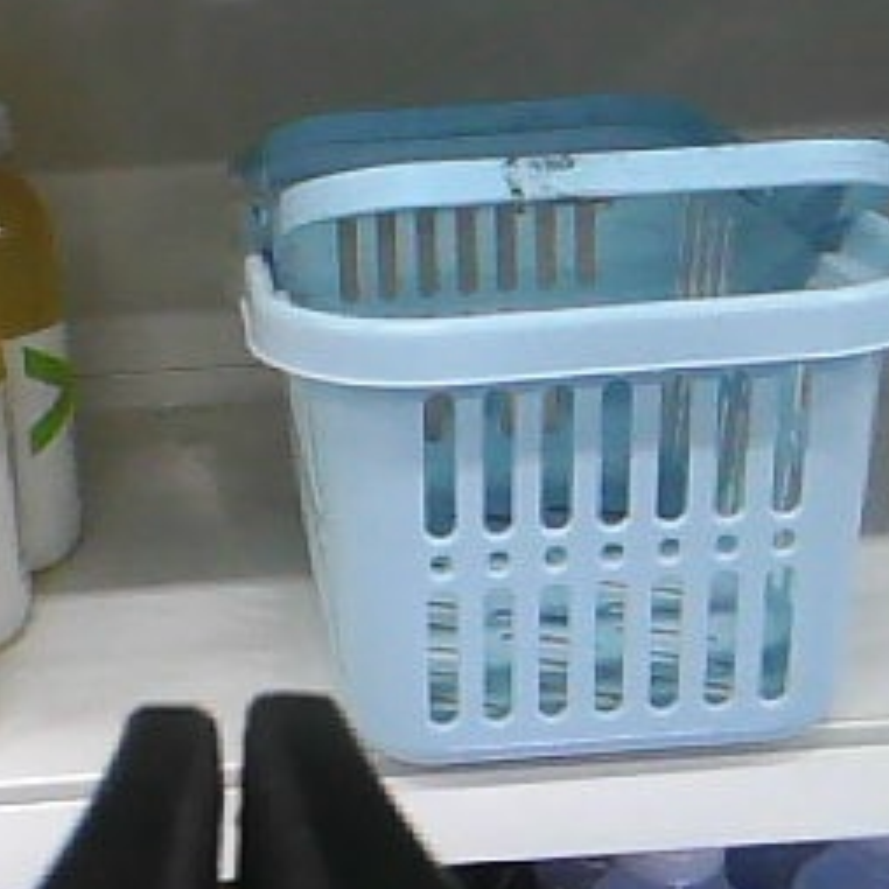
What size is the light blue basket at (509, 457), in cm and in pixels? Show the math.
Physical size ≈ 16.3 cm
Edges: (300, 470), (869, 437)
Size in pixels = √((869 - 300)² + (470 - 437)²) = 570 px
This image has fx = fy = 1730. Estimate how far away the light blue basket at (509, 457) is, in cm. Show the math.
Depth = focal length × physical size / size in pixels = 1730 × 16.3 / 570 = 49.5 cm
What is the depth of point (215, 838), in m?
0.101
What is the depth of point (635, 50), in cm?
82.4
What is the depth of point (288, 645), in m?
0.624
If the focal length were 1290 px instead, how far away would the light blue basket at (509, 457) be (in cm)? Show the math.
Depth = focal length × physical size / size in pixels = 1290 × 16.3 / 570 = 36.9 cm
